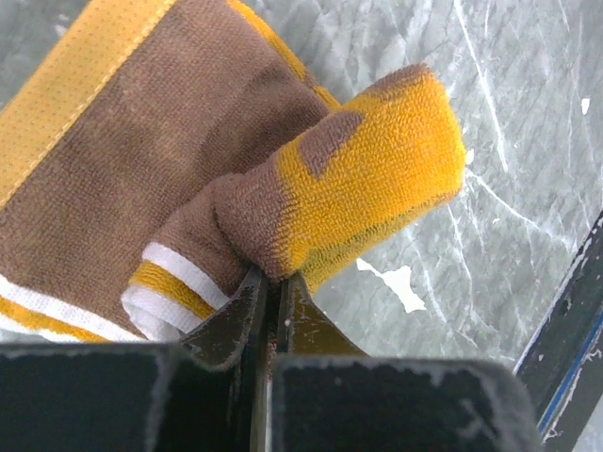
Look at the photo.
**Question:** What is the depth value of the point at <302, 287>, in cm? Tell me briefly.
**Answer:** Depth: 11.9 cm.

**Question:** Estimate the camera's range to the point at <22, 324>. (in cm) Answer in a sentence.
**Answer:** That's 13.2 cm.

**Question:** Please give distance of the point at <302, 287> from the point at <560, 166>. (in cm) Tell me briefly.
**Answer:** Roughly 23.0 cm in a straight line.

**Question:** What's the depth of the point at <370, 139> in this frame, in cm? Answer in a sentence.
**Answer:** It's roughly 11.7 cm from the lens.

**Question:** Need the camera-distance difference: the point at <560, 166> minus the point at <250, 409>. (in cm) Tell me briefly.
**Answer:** 19.7 cm.

